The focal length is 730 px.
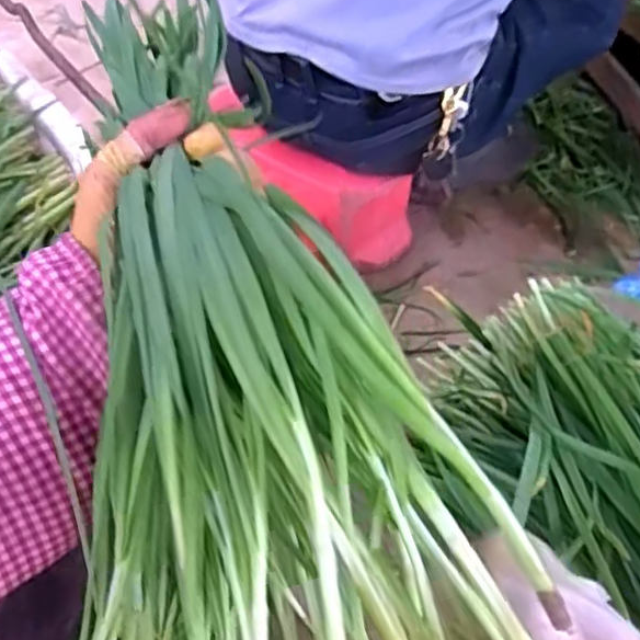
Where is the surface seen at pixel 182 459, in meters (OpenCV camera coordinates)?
(-0.048, 0.049, 0.247)

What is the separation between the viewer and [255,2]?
0.857 m

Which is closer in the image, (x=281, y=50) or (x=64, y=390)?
(x=64, y=390)

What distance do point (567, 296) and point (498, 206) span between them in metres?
0.642

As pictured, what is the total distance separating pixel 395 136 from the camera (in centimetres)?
87.8

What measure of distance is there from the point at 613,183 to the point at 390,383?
1.041 metres

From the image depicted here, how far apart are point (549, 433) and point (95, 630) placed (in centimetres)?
34.3

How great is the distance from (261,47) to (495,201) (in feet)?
1.496

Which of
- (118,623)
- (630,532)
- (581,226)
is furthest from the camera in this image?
(581,226)

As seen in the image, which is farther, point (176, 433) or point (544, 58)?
point (544, 58)

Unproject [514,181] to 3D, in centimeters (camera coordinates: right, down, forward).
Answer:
(29.3, -20.7, 117.4)

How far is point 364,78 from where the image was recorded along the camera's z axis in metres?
0.831

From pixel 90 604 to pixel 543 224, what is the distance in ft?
3.267

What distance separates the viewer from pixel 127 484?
0.872ft

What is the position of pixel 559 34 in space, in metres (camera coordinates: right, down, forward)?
(0.261, -0.311, 0.871)

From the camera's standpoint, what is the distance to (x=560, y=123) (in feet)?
3.953

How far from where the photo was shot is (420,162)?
888mm

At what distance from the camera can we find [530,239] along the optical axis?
43.45 inches

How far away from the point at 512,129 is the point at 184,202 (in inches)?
38.32

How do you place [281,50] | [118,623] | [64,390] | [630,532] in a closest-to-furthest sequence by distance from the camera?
[118,623] < [64,390] < [630,532] < [281,50]

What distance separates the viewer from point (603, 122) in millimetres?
1187

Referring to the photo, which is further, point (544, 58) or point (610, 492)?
point (544, 58)

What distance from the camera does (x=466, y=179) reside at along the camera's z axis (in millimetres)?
1170
